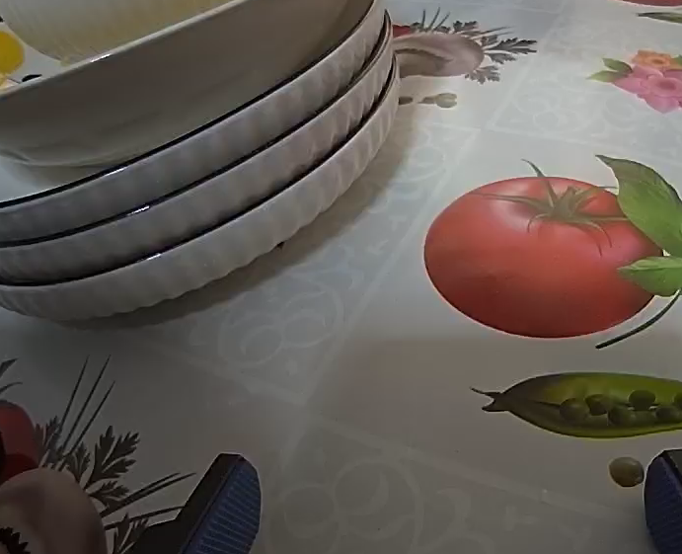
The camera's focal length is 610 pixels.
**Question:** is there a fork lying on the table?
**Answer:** no, there's no fork in view

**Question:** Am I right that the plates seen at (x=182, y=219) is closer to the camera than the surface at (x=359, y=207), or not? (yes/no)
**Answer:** yes

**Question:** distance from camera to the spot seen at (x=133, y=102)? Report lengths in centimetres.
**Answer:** 13.5

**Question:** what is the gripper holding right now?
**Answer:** the gripper isn't holding anything, its fingers are open and empty.

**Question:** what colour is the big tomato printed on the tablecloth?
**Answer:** the printed tomato is red.

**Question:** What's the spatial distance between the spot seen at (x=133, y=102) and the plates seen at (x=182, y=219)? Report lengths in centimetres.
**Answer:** 3.1

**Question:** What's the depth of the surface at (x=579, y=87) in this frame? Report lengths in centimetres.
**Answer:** 22.7

